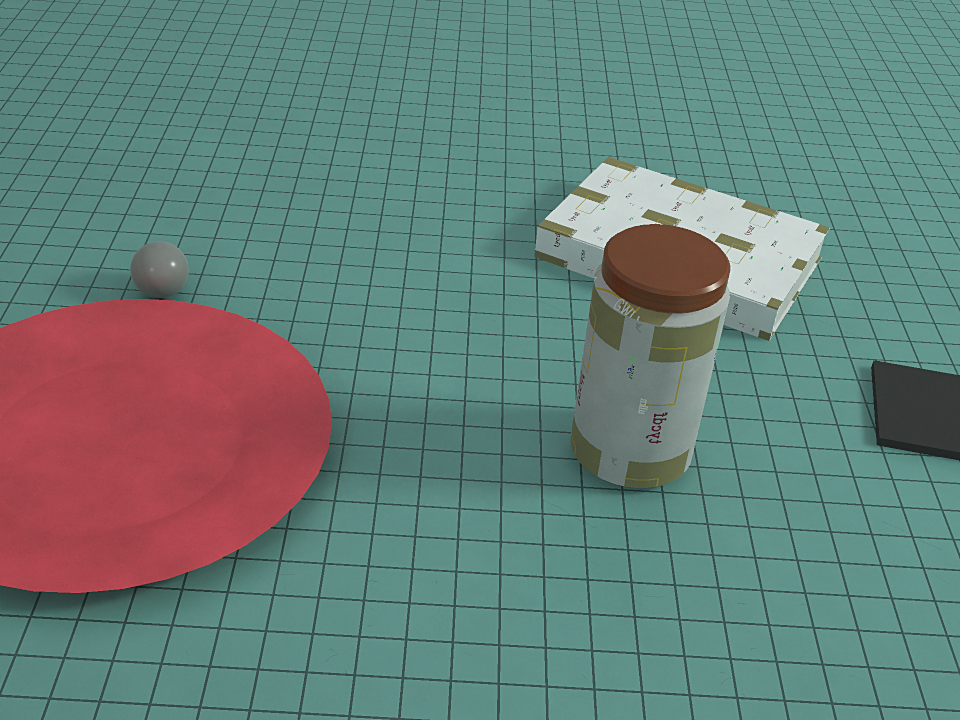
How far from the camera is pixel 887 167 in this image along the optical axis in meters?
1.08

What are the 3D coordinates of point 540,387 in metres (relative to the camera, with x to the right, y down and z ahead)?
(0.040, 0.018, 0.808)

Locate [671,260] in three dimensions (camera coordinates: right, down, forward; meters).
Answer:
(0.106, -0.055, 0.669)

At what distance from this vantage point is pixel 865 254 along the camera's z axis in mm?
965

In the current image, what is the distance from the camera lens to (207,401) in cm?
76.9

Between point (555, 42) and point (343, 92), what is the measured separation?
0.815 ft

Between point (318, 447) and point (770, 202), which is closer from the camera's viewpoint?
point (318, 447)

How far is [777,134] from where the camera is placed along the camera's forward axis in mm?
1117

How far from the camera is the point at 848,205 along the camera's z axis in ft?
3.36

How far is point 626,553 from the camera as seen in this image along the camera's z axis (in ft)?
2.28

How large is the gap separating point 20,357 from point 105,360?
0.05m

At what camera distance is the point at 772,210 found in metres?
0.95

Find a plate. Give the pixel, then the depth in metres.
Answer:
(147, 441), 0.737 metres

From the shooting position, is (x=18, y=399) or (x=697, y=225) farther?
(x=697, y=225)

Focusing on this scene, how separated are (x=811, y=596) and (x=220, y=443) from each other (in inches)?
14.11

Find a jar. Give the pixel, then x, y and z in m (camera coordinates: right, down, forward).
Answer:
[649,354], at (0.093, -0.003, 0.668)

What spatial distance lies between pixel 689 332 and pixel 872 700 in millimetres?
213

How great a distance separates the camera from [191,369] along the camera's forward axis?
79.2cm

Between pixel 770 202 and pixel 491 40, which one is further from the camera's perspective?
pixel 491 40
